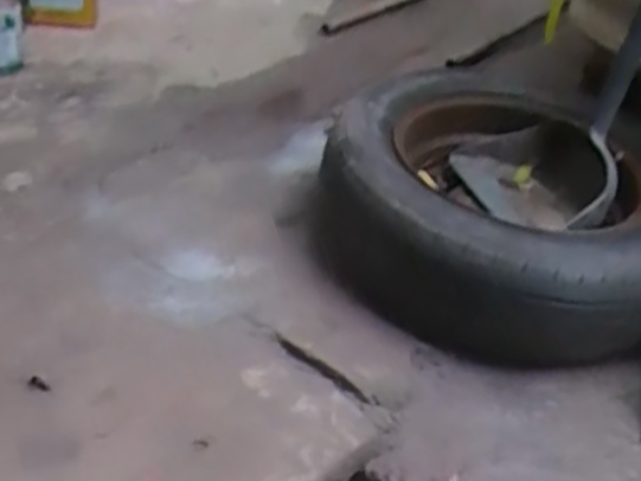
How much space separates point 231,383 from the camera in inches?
40.84

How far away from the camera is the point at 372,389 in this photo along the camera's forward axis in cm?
110.5

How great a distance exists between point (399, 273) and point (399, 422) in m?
0.20

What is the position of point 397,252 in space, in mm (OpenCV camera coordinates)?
(104, 17, 1128)

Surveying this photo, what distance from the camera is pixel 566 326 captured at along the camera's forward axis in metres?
1.12

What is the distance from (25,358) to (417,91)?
28.68 inches

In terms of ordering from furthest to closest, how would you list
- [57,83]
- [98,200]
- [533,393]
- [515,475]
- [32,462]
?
[57,83] → [98,200] → [533,393] → [515,475] → [32,462]

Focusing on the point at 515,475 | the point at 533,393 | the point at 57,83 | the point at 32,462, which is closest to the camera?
the point at 32,462

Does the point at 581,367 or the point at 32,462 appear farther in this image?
the point at 581,367

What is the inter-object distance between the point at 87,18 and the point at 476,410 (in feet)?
4.75

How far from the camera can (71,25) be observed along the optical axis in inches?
79.40

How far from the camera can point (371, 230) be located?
116.7 cm

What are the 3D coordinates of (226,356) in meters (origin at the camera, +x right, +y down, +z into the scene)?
(-0.121, 0.149, 1.074)

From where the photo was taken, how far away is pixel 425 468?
1.03 metres

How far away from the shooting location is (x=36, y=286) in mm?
1167

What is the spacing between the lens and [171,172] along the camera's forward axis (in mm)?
1366

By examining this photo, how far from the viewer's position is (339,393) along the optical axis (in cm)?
107.4

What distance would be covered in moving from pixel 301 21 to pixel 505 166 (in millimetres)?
832

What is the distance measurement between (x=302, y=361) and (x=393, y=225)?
21.8 cm

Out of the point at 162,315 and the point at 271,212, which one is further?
the point at 271,212

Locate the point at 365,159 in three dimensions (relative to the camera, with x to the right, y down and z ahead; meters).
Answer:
(0.065, -0.118, 1.211)

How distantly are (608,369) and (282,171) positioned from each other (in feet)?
2.00

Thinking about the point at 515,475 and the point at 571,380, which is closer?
the point at 515,475
